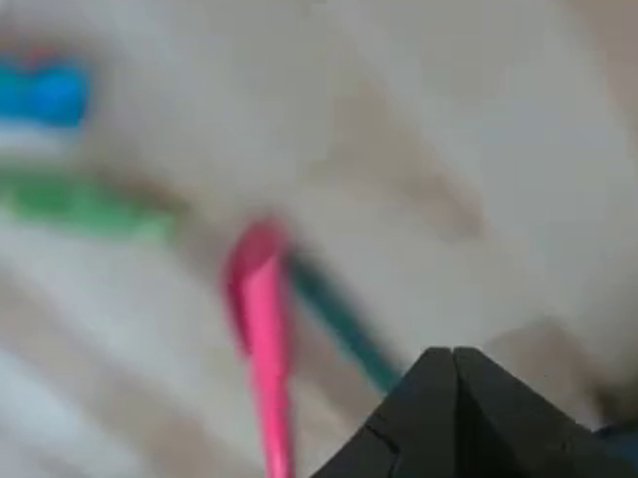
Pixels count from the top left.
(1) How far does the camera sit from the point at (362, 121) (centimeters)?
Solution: 16.6 centimeters
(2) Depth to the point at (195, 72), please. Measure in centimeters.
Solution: 16.8 centimeters
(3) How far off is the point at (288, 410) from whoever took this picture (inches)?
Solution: 9.2 inches
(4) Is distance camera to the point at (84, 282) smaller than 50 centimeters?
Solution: yes
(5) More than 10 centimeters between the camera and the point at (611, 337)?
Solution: yes
